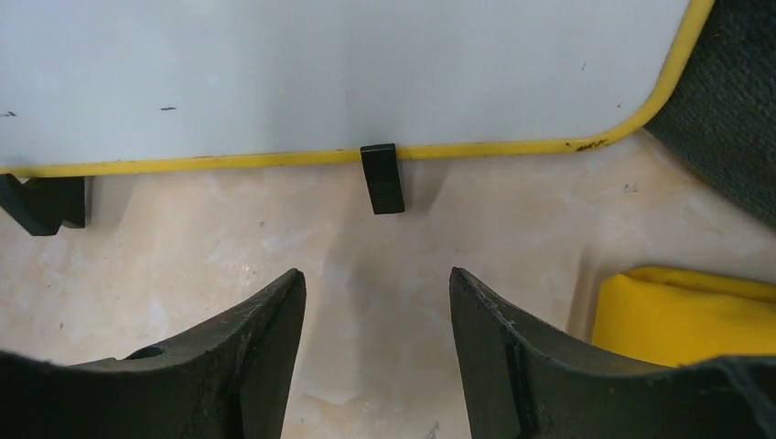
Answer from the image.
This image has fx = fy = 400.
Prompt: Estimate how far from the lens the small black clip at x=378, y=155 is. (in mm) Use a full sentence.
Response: The small black clip at x=378, y=155 is at a depth of 143 millimetres.

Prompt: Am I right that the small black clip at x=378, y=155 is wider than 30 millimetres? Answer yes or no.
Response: No.

